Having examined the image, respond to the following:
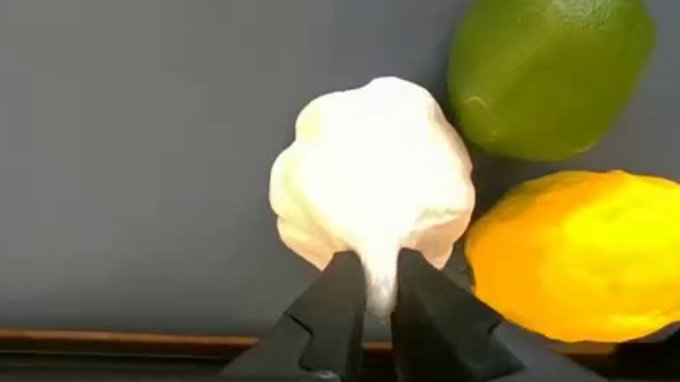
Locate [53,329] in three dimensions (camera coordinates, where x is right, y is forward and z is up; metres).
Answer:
(-0.114, 0.195, -0.055)

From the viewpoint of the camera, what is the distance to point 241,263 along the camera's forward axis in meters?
0.193

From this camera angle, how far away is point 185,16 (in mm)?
149

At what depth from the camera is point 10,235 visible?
0.173m

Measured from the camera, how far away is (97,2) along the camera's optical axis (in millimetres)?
143

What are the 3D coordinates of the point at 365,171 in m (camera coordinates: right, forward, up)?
(0.005, 0.114, 0.004)

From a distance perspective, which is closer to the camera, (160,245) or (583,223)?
(583,223)

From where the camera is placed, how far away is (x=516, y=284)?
0.480ft

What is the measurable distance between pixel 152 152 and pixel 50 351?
0.095 m

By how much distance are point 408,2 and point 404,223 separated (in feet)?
0.269

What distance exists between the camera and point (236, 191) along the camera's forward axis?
0.586 feet

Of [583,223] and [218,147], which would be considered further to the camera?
[218,147]

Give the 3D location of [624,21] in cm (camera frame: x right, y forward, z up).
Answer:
(6.5, 11.8, 3.9)

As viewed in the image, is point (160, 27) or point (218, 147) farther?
point (218, 147)

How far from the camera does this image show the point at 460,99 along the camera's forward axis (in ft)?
0.456

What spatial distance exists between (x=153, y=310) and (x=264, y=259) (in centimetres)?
5.0

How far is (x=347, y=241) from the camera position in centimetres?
10.6

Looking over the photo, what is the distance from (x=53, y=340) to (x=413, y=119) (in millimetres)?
164

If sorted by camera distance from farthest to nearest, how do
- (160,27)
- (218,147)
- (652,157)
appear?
1. (652,157)
2. (218,147)
3. (160,27)

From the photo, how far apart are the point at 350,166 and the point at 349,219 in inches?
0.55

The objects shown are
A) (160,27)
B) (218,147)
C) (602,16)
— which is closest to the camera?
(602,16)

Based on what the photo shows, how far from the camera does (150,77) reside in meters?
0.156

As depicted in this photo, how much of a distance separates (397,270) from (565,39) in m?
0.067
